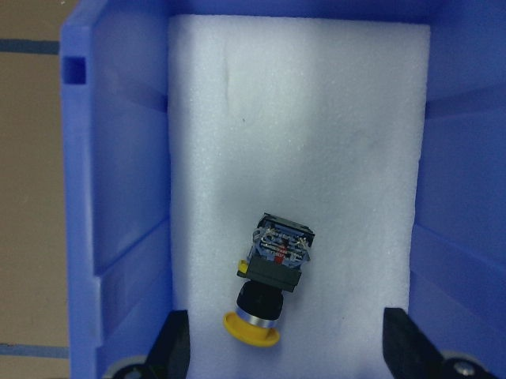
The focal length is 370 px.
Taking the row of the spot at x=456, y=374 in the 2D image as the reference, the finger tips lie above it.
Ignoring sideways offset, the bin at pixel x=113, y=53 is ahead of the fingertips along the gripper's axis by 1.2 cm.
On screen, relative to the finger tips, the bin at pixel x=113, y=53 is higher.
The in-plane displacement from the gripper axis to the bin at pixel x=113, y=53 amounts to 7.4 cm to the left and 11.7 cm up.
